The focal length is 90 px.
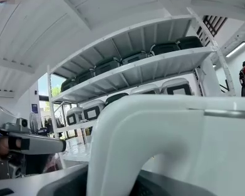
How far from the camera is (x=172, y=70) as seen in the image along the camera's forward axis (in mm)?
1167

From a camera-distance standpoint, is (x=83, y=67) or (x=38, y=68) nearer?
(x=83, y=67)

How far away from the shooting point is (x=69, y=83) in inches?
46.81

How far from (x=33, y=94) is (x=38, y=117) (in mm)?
1163

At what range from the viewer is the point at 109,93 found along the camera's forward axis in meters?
1.535

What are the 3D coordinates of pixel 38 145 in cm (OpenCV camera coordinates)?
(-13.4, 7.1, 10.3)

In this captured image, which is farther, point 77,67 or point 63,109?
point 63,109

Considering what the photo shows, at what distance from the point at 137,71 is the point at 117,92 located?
623mm

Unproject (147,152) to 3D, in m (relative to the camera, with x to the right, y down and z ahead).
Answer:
(0.019, 0.037, 0.059)

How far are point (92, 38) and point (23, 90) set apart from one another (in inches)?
122.13

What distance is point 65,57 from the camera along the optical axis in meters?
1.995

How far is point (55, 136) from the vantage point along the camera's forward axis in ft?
3.204

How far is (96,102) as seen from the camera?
106.7cm

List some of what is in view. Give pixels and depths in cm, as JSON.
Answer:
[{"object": "handle", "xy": [113, 166], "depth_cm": 5.1}]

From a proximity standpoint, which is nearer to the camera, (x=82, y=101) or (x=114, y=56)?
(x=114, y=56)

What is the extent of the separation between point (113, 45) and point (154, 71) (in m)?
0.583

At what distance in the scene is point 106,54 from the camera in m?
1.277

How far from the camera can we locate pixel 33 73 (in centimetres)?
203.6
